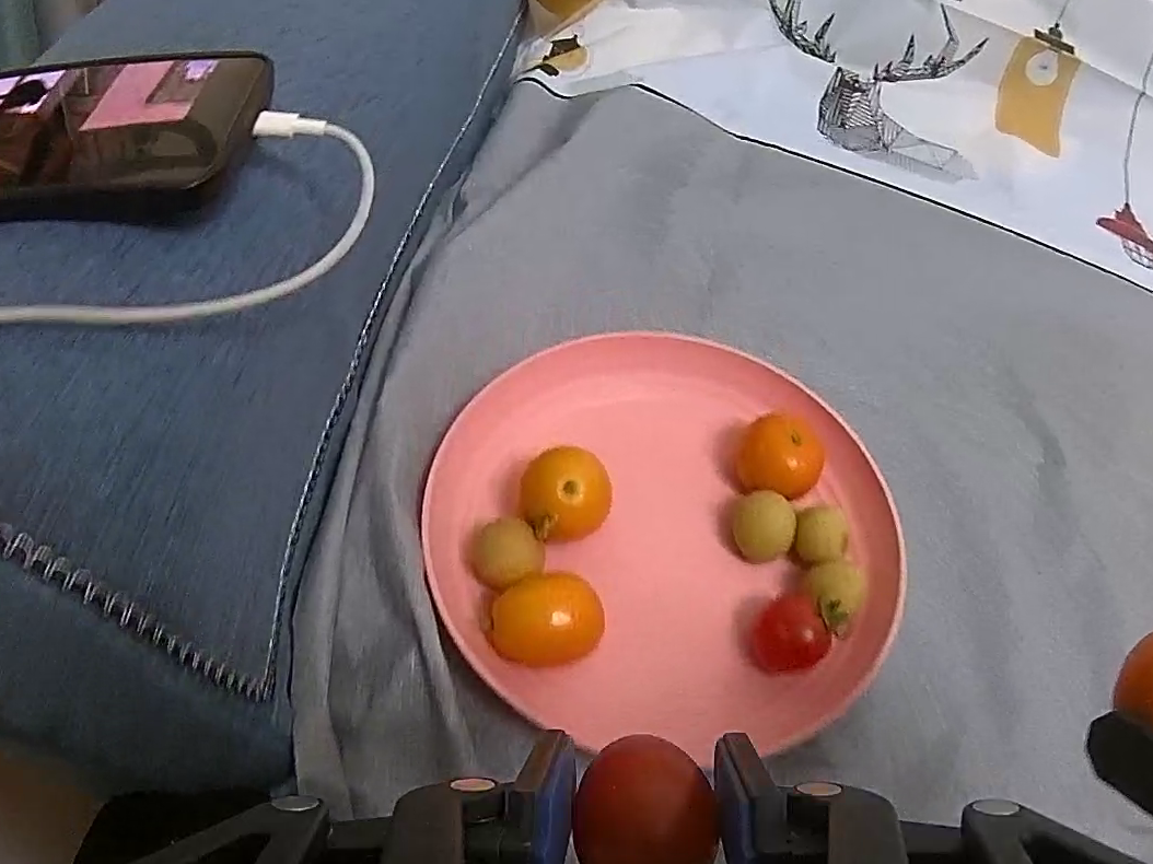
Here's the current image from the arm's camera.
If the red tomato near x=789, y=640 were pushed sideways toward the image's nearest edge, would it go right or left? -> right
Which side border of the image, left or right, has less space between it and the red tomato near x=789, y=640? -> right
